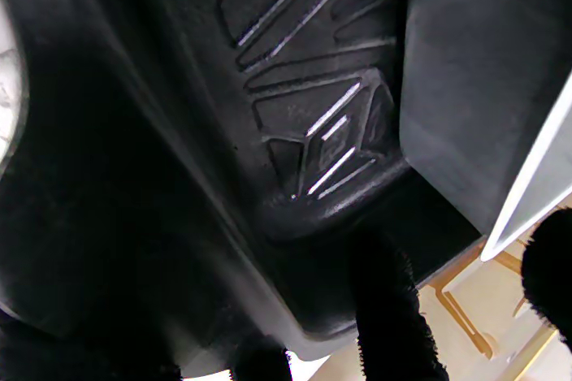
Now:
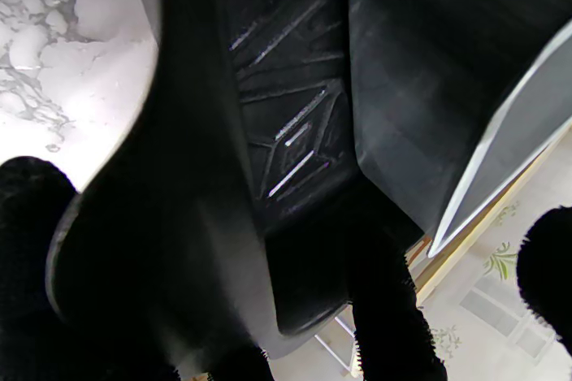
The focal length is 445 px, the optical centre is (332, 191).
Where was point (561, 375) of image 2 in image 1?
out of view
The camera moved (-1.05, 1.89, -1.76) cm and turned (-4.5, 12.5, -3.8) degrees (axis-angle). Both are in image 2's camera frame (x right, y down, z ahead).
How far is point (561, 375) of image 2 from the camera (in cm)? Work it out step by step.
In image 1: out of view, so can't triangulate
Estimated depth ≈ 69.1 cm
